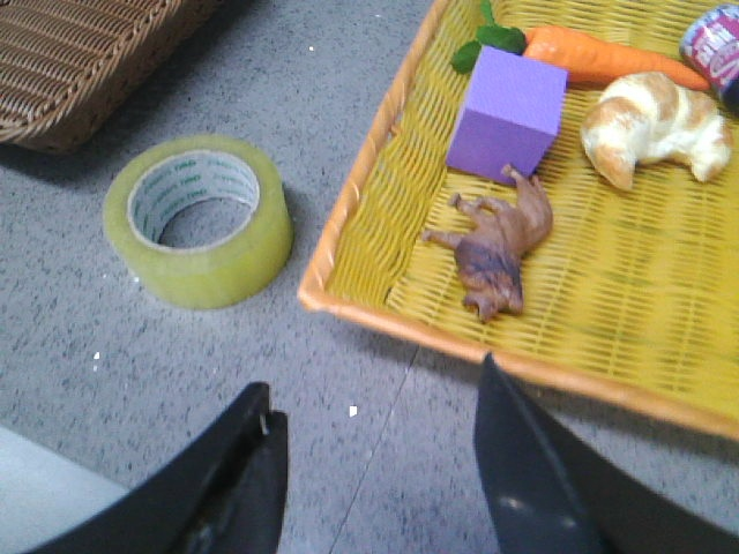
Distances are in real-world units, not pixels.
spatial distance the point at (x=422, y=391) to the point at (x=452, y=282): 7.1 cm.
spatial distance the point at (x=698, y=287) to the point at (x=507, y=528): 32.6 cm.
spatial distance the point at (x=64, y=414) to the point at (x=494, y=128): 31.3 cm.
the point at (x=64, y=414) vs the point at (x=276, y=441) depth delta: 23.0 cm.
the point at (x=507, y=528) or the point at (x=452, y=282) nearer camera: The point at (x=507, y=528).
